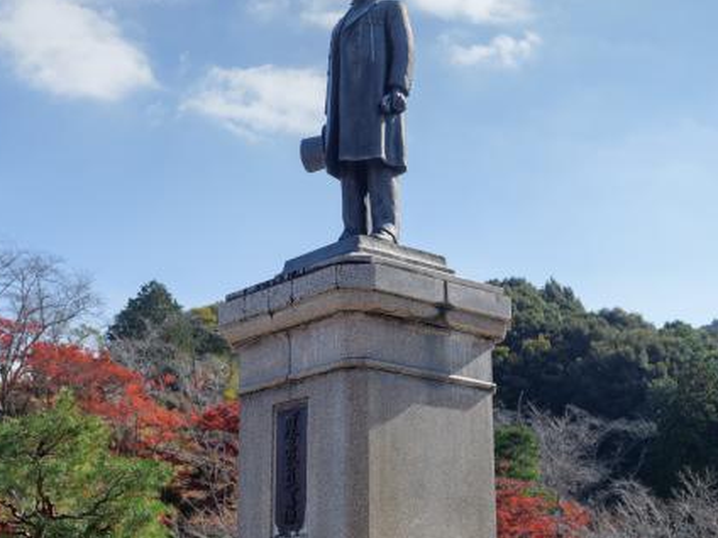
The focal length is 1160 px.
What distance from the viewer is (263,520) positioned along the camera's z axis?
594 centimetres

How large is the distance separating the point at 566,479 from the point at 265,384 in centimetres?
2350

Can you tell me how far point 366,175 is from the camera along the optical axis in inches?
264

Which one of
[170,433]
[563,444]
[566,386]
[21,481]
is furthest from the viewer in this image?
[566,386]

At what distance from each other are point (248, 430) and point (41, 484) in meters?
7.94

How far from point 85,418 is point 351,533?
883 cm

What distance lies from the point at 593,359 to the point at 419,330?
101ft

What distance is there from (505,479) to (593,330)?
1605cm

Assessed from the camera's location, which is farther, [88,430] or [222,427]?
[222,427]

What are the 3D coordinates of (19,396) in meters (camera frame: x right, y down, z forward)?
(-7.17, 2.70, 24.11)

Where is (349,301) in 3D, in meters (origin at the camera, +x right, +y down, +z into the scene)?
(-0.05, 0.16, 5.70)

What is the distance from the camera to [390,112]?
6.62m

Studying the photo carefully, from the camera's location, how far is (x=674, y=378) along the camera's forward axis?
1301 inches

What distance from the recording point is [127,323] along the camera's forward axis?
1337 inches

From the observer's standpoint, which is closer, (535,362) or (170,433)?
(170,433)

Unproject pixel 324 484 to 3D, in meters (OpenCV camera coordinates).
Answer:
(-0.17, 1.04, 5.58)

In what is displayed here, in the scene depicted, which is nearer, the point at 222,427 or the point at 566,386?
the point at 222,427

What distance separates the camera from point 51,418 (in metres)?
13.3

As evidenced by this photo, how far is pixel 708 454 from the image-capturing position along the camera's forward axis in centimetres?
2708

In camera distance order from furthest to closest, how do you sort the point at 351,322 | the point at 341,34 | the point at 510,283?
the point at 510,283 → the point at 341,34 → the point at 351,322

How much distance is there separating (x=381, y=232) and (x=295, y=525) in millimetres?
1689

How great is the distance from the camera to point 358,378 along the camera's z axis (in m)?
5.66

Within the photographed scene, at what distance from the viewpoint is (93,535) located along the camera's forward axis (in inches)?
518
